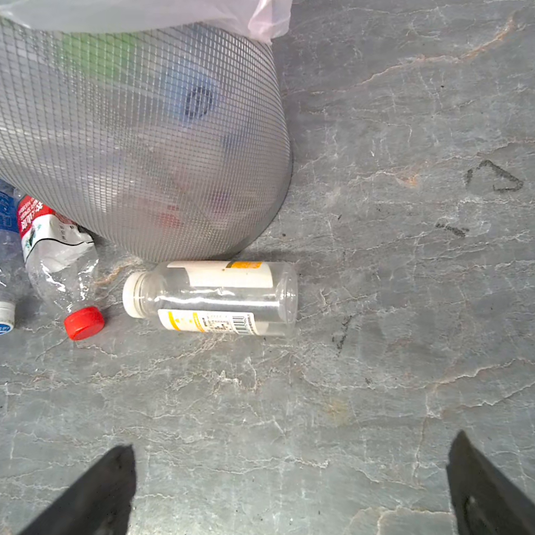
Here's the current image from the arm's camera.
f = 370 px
If this photo were printed on thin paper and held up to a light, would the white-capped bottle at column 203, row 297 look to the right or left of the red cap at column 82, row 324 when seen from the back?
1: left 2: right
1
Which side of the white-capped bottle at column 203, row 297, right or left, should a spoon go if it must sit between the white-capped bottle at column 203, row 297 and the red cap at column 82, row 324 in the picture?
1: left 2: right
1
